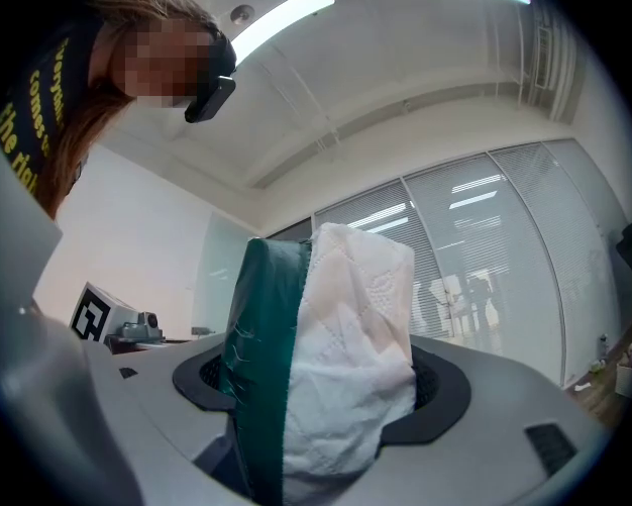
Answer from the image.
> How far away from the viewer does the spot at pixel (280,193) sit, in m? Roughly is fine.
Around 2.34 meters
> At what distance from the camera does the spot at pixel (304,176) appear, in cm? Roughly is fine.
Around 217 centimeters
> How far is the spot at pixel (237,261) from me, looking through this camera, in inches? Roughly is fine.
Around 68 inches
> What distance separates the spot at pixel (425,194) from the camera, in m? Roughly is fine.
Around 1.22 meters
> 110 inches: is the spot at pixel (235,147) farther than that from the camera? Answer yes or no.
No
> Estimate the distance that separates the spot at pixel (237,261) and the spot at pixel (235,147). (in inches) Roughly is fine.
Around 66 inches
